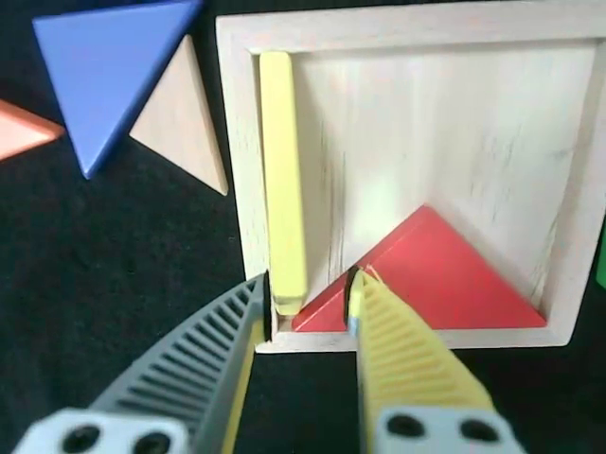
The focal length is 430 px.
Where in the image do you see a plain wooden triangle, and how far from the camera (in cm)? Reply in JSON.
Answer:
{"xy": [186, 122], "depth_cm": 12.9}

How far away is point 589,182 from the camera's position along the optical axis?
134mm

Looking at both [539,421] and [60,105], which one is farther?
[539,421]

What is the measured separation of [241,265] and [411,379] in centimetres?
8.2

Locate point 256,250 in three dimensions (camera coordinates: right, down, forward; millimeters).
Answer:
(-13, 10, 145)

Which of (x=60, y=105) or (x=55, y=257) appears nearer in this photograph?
(x=60, y=105)

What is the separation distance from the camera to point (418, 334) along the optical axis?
0.333 ft

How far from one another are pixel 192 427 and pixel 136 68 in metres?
0.095

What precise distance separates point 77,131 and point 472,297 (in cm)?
13.8

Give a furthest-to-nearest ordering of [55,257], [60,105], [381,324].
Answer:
[55,257]
[60,105]
[381,324]

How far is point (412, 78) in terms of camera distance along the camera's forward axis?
4.91 inches

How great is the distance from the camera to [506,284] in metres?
0.145

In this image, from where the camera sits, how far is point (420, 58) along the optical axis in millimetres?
122

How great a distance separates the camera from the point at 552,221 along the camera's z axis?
14.2cm

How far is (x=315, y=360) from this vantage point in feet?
0.571

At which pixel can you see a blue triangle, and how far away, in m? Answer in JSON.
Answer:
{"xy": [114, 67], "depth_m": 0.121}

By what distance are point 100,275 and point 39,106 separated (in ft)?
0.202

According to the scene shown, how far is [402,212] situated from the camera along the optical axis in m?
0.143

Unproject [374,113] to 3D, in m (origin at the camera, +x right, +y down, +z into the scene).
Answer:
(0.024, -0.032, 0.129)
